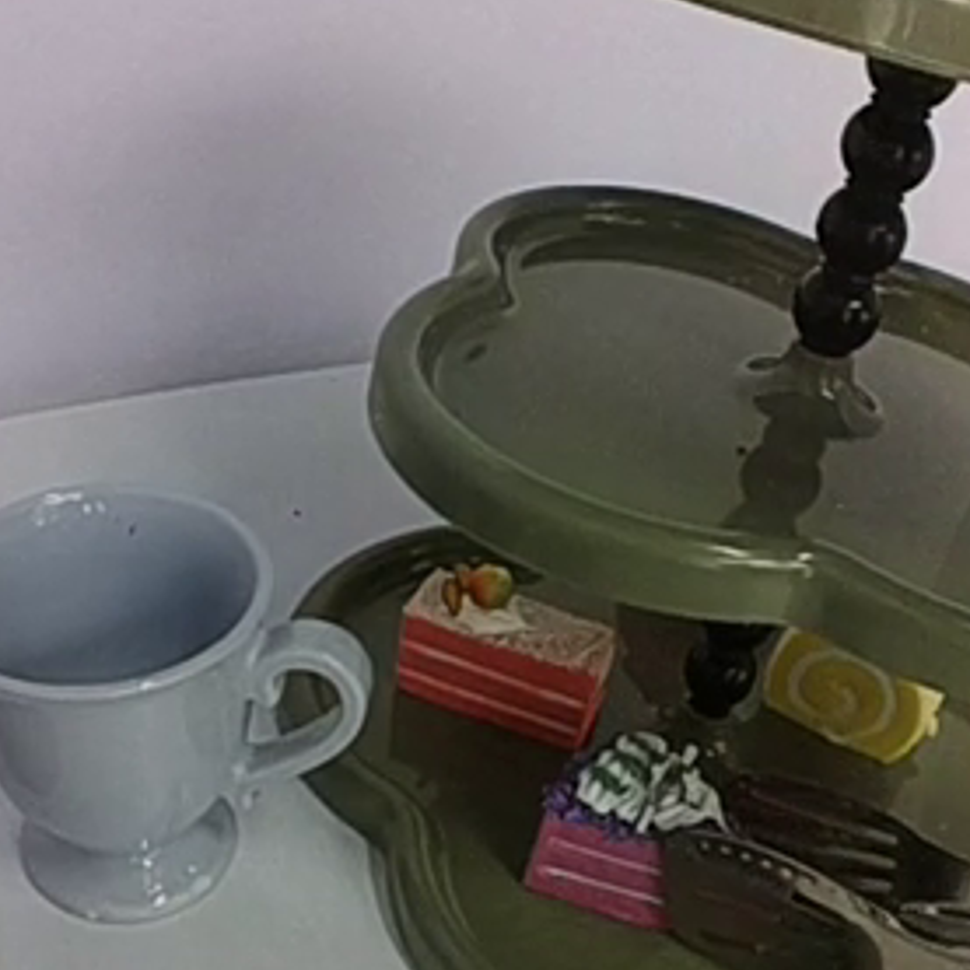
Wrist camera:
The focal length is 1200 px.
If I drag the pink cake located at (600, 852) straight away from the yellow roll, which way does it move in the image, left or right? left
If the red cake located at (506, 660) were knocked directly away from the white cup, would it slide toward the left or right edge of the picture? right
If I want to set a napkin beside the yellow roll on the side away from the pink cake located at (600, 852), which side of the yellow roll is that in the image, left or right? right
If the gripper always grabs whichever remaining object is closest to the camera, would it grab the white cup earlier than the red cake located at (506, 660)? yes
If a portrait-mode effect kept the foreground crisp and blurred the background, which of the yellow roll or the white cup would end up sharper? the white cup
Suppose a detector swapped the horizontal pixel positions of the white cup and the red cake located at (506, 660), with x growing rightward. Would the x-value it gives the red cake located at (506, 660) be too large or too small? too small
